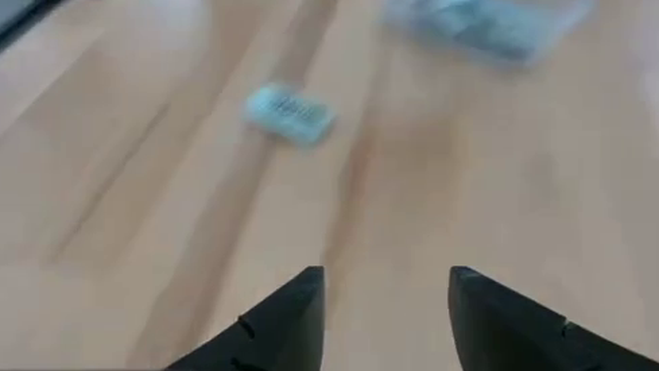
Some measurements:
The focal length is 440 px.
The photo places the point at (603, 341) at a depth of 6.5 cm.
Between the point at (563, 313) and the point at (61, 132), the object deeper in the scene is the point at (61, 132).
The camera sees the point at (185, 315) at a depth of 17.6 cm.
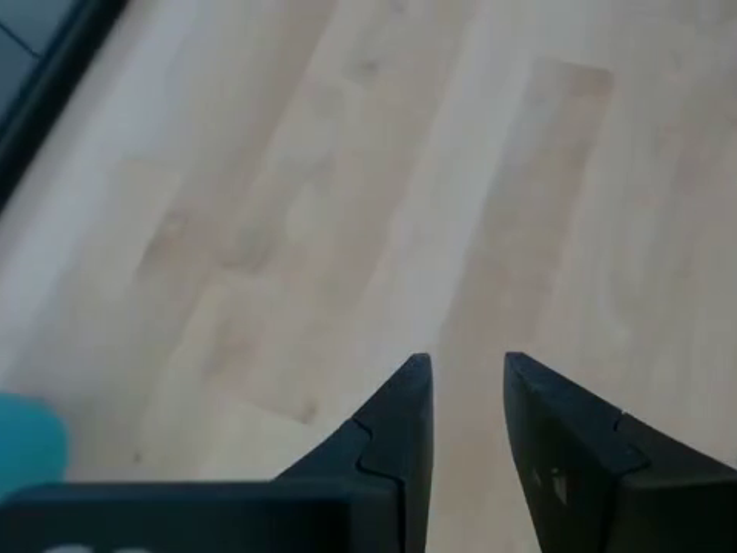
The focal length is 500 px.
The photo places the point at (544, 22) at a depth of 29.5 cm.
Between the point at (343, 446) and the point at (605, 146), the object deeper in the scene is the point at (605, 146).
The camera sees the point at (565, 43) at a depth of 28.8 cm.
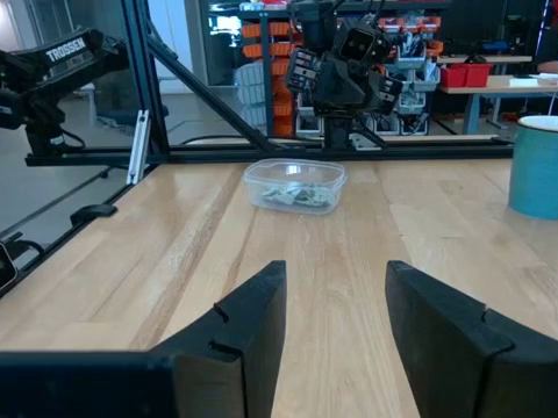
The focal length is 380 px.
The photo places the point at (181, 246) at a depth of 46.0 cm.
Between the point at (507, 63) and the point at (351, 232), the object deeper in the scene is the point at (507, 63).
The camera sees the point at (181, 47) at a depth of 435.0 cm.
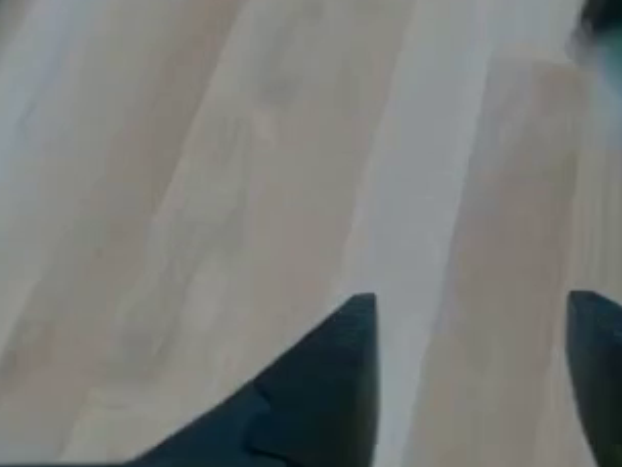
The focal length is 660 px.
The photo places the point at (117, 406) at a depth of 28.6 cm.
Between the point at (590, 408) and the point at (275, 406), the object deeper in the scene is the point at (590, 408).
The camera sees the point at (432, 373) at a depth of 25.4 cm.
